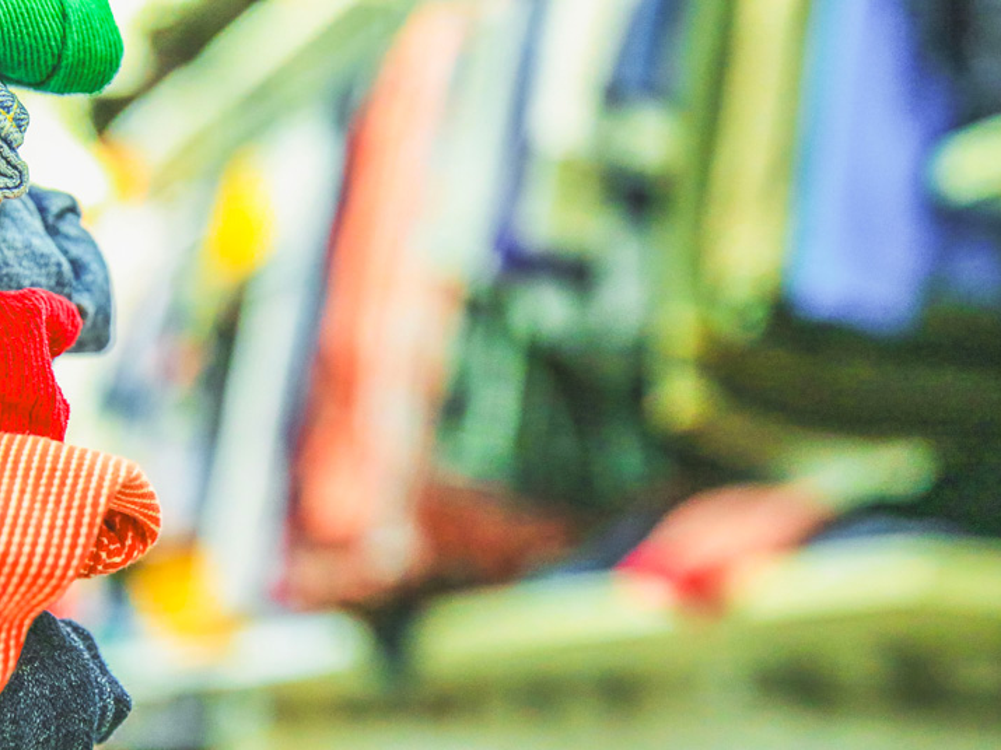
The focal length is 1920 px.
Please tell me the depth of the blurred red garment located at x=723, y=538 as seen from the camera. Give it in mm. Maybe 2347 mm.
